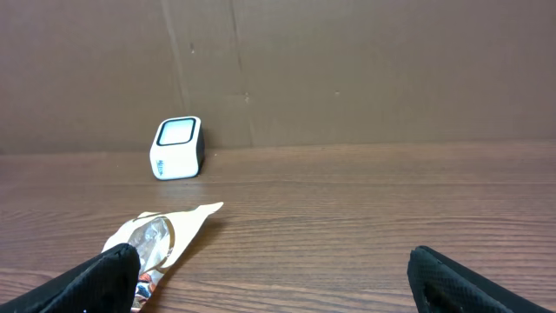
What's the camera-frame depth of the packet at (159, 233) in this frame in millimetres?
337 millimetres or so.

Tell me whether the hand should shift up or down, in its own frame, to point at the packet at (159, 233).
Move down.

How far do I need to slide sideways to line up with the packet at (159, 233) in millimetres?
141 millimetres to the left.

